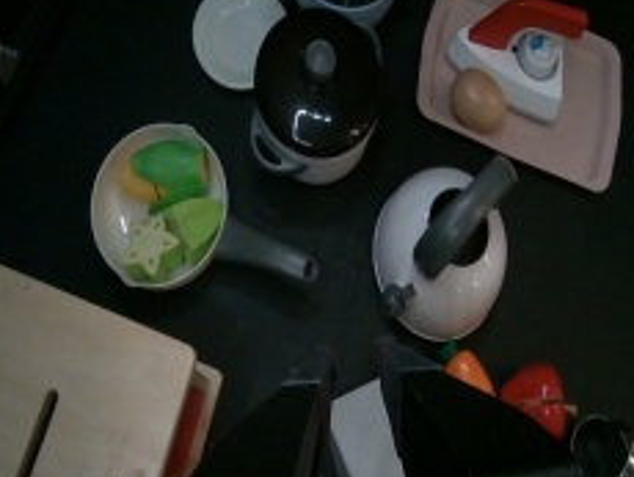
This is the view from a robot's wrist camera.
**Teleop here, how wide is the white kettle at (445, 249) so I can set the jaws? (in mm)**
112

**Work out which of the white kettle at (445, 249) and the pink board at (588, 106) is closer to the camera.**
white kettle

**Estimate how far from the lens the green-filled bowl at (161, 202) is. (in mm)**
372

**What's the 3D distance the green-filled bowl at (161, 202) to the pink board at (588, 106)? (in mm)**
439

